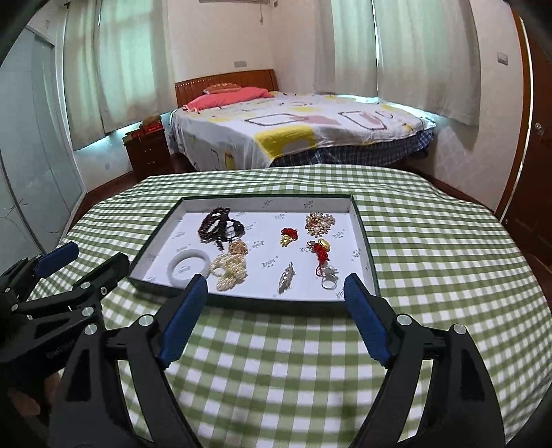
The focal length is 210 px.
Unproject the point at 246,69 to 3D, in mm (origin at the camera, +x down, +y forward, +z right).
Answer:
(-2060, 2315, -396)

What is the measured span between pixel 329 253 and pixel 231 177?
1.191 feet

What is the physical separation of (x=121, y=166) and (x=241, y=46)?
219.1cm

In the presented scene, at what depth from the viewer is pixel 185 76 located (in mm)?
1960

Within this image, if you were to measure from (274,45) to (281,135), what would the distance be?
2674mm

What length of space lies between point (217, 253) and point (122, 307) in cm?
18.1

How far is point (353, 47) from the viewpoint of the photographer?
1315mm

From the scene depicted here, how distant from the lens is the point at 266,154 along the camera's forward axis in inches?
24.51

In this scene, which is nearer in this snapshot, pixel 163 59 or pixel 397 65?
pixel 397 65

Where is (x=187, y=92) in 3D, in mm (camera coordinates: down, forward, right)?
(-1539, 2028, -1055)

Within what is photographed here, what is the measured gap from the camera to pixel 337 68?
1571 millimetres

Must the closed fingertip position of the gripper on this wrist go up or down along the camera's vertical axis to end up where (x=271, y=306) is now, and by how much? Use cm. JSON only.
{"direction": "down", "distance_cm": 5.5}

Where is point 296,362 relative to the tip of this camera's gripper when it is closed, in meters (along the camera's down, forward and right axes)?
(0.108, 0.055, 0.020)

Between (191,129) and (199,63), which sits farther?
(199,63)

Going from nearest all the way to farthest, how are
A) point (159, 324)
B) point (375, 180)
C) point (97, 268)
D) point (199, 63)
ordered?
point (159, 324)
point (97, 268)
point (375, 180)
point (199, 63)

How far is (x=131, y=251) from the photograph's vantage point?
1.106 feet

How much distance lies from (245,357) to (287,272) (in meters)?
0.121

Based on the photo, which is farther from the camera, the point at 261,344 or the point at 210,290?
the point at 210,290

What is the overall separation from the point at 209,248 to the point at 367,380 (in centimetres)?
29.1

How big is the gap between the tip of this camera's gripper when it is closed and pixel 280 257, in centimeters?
17.6

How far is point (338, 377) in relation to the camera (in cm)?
16.4

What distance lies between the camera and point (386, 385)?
43 millimetres

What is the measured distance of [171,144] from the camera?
2.207m

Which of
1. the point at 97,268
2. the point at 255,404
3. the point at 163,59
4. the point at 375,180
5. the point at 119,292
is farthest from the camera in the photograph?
the point at 163,59

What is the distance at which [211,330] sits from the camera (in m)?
0.218

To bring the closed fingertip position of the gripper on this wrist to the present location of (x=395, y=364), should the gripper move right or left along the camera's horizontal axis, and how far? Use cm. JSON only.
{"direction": "right", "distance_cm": 3.9}

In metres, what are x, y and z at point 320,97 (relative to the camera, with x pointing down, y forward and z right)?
(-1.211, 1.771, 0.427)
